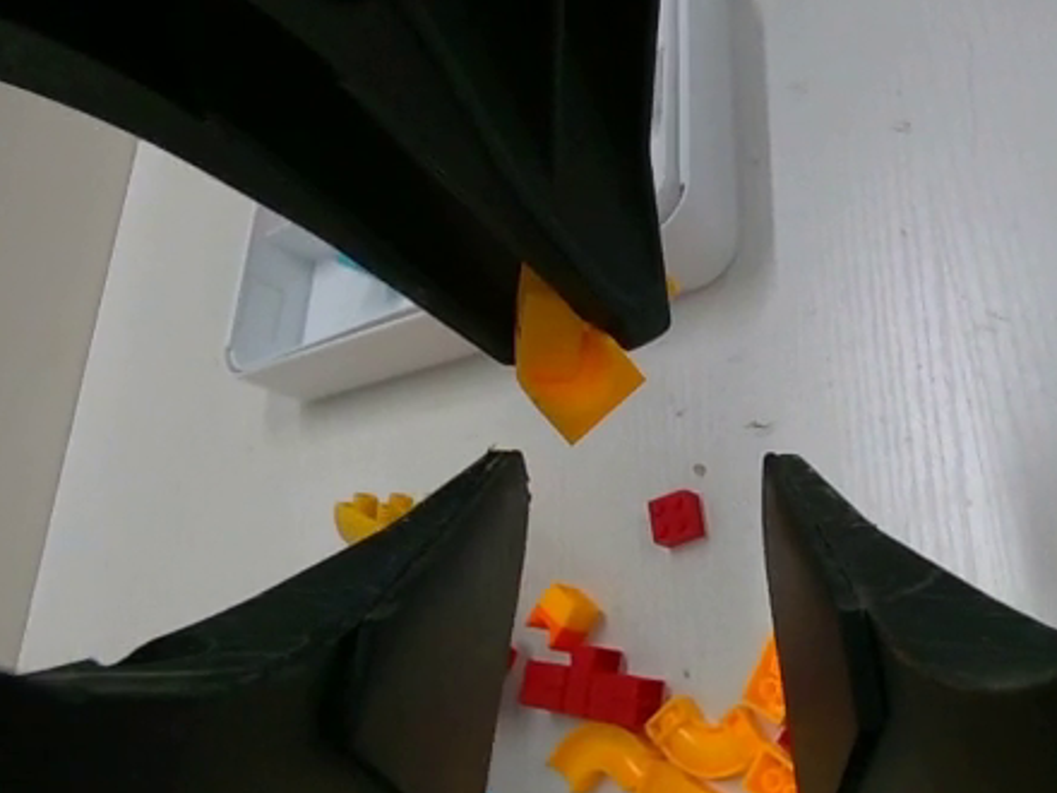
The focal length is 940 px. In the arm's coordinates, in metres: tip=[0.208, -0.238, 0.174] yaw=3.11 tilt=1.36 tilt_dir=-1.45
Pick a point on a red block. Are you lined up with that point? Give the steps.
Red block: pixel (678, 525)
Where the gripper would land if lowered vertically: (969, 614)
Error right in the image ≈ -0.092 m
Error up in the image ≈ 0.038 m
Image right, in the arm's axes = (cos(yaw), sin(yaw)) = (cos(3.11), sin(3.11)) = (-1.000, 0.032)
Image up, in the arm's axes = (-sin(yaw), cos(yaw)) = (-0.032, -1.000)
Move = error right × image right + error up × image up = -0.092 × (-1.000, 0.032) + 0.038 × (-0.032, -1.000) = (0.091, -0.041) m
New position = tip + move = (0.208, -0.238) + (0.091, -0.041) = (0.299, -0.279) m
Length of the move = √(0.091² + (-0.041)²) = 0.100 m
Lined up (within 0.02 m)? 0.100 ≥ 0.02, so no
